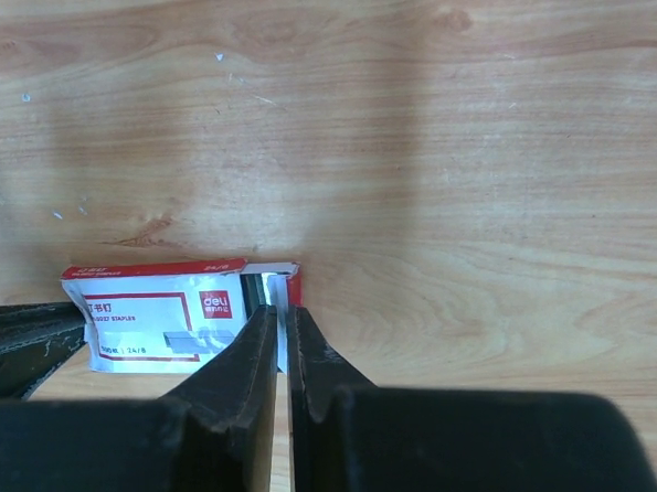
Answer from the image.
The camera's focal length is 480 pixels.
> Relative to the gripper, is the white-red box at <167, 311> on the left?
Yes
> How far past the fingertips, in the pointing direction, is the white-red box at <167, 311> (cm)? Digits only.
0.8
